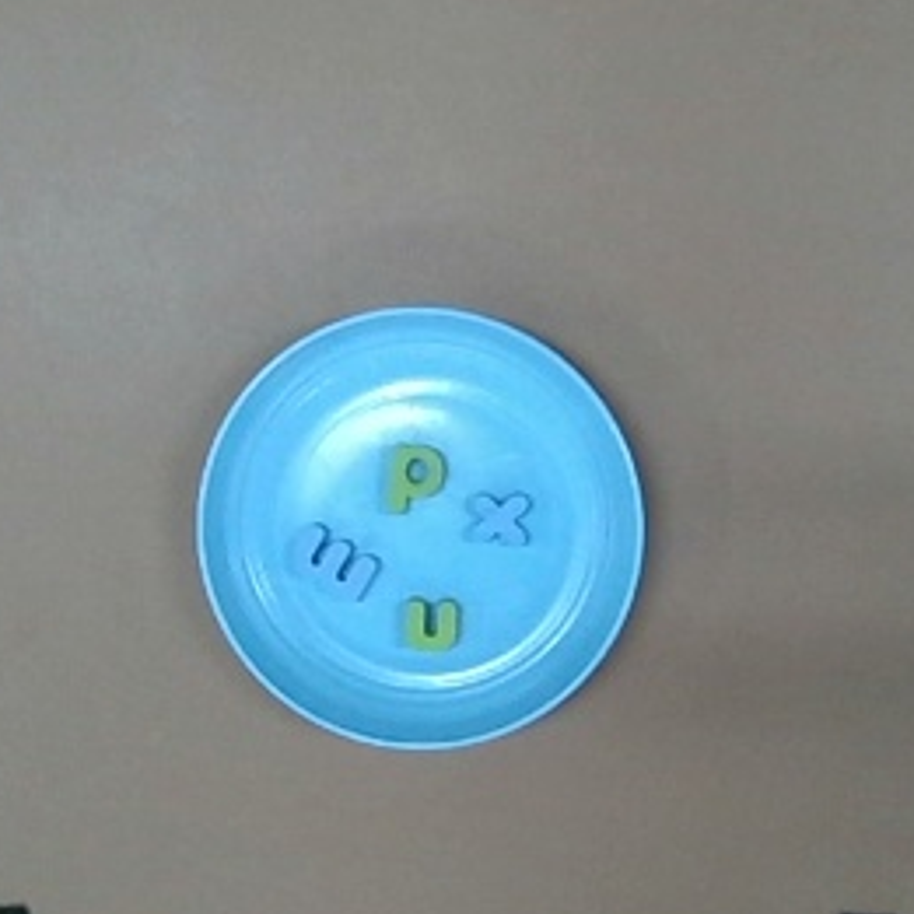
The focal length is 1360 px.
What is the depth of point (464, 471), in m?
0.62
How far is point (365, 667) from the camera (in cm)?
62.9
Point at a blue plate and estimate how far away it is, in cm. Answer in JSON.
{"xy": [418, 506], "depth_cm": 62.4}
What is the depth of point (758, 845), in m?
0.65
